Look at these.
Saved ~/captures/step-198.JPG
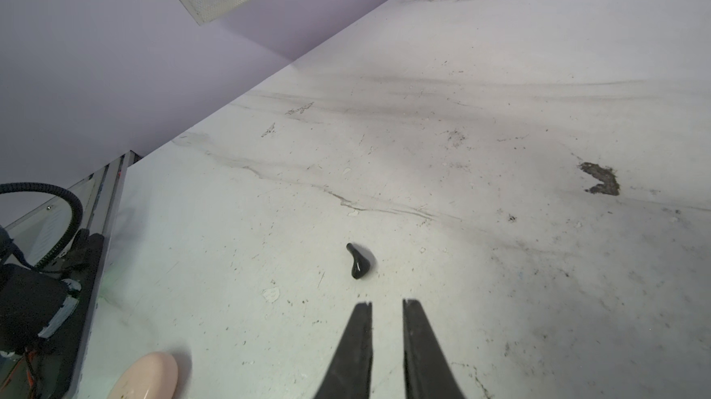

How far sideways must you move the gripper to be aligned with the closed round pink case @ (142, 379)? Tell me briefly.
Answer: Looks like 177 millimetres left.
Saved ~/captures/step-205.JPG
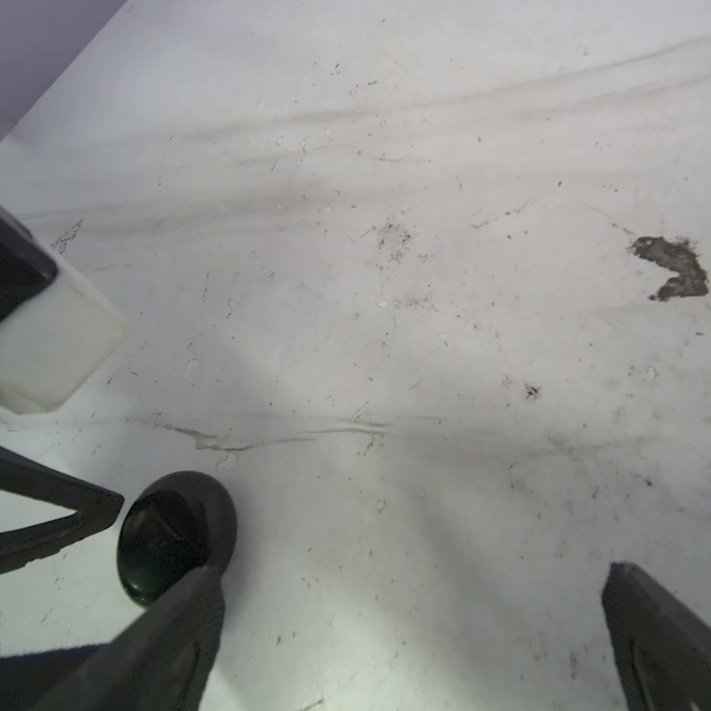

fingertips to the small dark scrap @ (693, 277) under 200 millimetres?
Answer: Yep.
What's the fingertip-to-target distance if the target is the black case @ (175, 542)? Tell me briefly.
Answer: Around 112 millimetres, I'd say.
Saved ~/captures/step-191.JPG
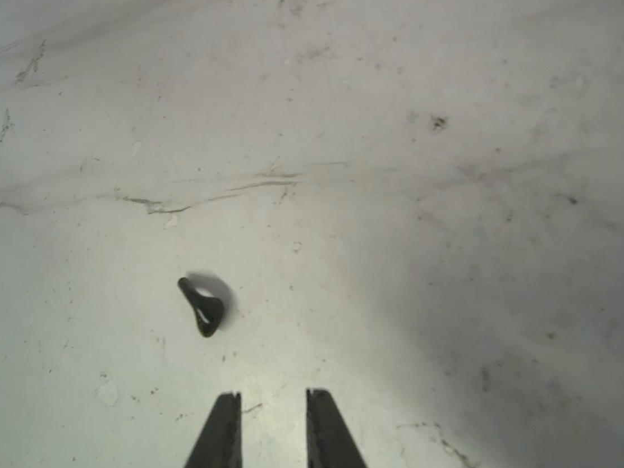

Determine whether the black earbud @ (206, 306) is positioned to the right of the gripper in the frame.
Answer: Nope.
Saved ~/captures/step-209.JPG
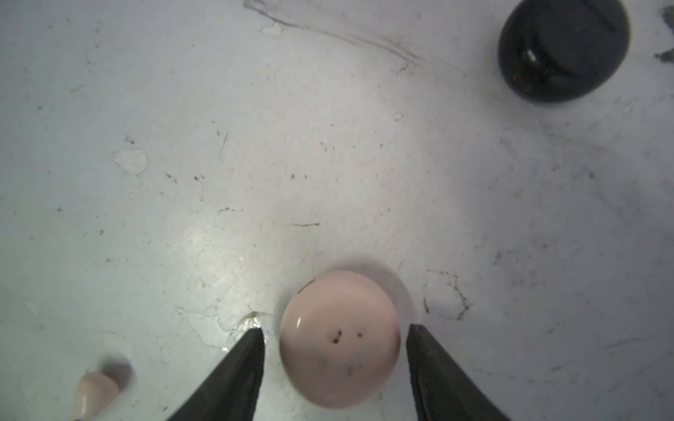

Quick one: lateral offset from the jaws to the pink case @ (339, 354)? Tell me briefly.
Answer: 2 millimetres right.
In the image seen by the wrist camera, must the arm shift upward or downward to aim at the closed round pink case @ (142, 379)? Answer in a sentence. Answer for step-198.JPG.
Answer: I'd say down.
